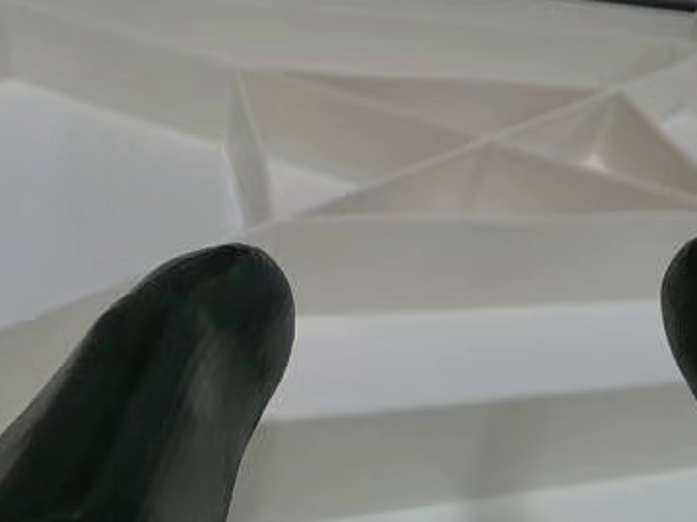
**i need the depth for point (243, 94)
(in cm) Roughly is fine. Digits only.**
28

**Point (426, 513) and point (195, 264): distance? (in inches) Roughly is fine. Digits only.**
4

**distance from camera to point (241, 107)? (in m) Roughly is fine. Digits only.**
0.28

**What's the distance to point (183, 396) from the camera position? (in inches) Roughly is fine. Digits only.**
3

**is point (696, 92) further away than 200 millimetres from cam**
yes

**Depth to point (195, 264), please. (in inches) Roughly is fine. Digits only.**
4

